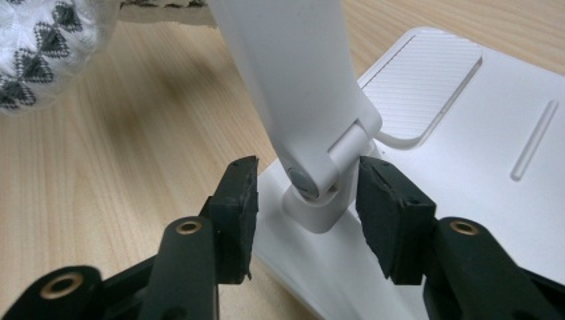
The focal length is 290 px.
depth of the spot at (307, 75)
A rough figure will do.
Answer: ~9 cm
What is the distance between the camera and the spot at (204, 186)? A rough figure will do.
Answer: ~14 cm
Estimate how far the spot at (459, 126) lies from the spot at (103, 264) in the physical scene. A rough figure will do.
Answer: ~19 cm
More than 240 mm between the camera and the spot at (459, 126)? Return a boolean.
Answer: False
